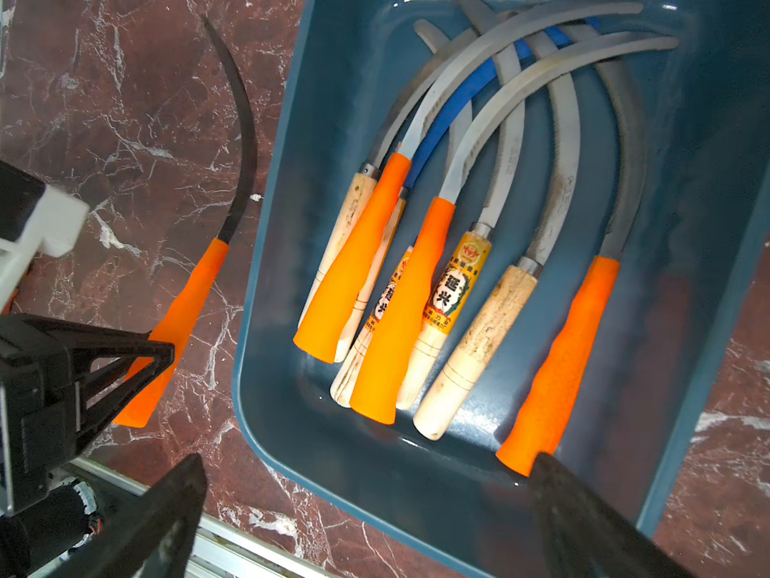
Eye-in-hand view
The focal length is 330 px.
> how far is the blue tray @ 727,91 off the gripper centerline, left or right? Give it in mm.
right: 190 mm
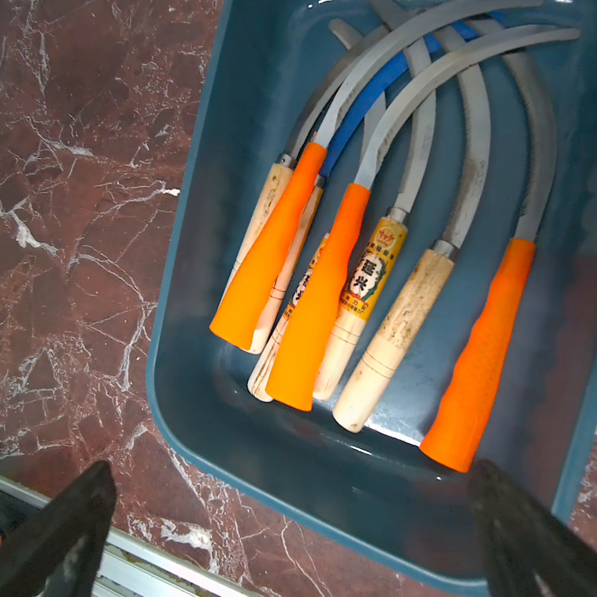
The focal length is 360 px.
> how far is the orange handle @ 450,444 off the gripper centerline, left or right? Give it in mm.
right: 103 mm
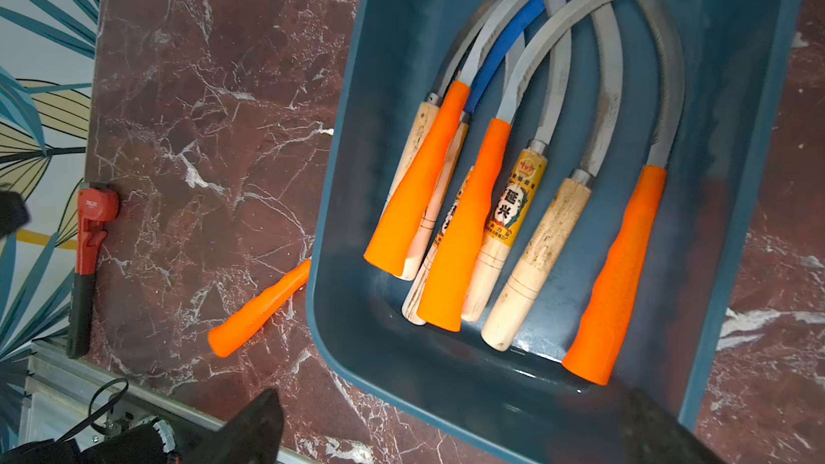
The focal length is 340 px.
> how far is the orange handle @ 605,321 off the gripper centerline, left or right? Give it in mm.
right: 107 mm
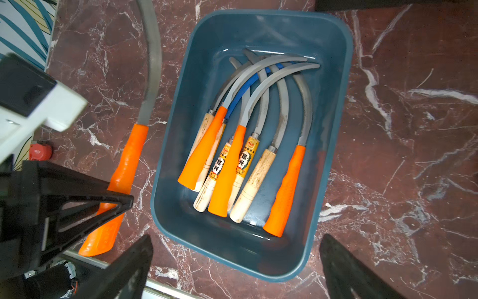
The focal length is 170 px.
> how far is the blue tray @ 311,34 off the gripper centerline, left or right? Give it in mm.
right: 120 mm
